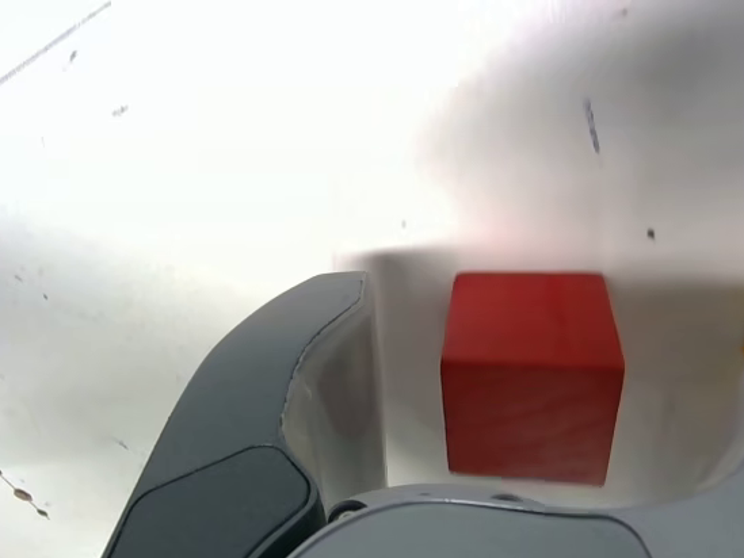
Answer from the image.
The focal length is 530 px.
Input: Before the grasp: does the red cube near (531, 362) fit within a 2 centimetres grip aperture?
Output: No.
